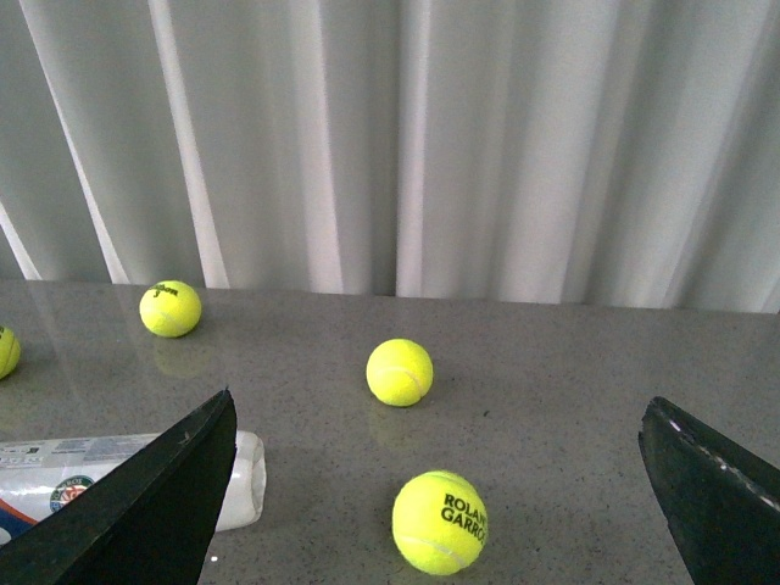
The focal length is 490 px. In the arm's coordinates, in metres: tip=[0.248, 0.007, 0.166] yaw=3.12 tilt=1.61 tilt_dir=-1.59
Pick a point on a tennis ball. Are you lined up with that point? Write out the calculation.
Tennis ball: pixel (440, 514)
Where the gripper would land if lowered vertically: below the picture
Error right in the picture ≈ 0.018 m
Error up in the picture ≈ 0.140 m
Picture right, in the arm's axes = (cos(yaw), sin(yaw)) = (cos(3.12), sin(3.12)) = (-1.000, 0.022)
Picture up, in the arm's axes = (-sin(yaw), cos(yaw)) = (-0.022, -1.000)
Move = error right * picture right + error up * picture up = 0.018 * (-1.000, 0.022) + 0.140 * (-0.022, -1.000) = (-0.021, -0.140) m
Target = tip + move = (0.248, 0.007) + (-0.021, -0.140) = (0.227, -0.133) m
Distance to move = sqrt((-0.021)^2 + (-0.140)^2) = 0.142 m
Lined up (within 0.02 m)? 0.142 >= 0.02, so no
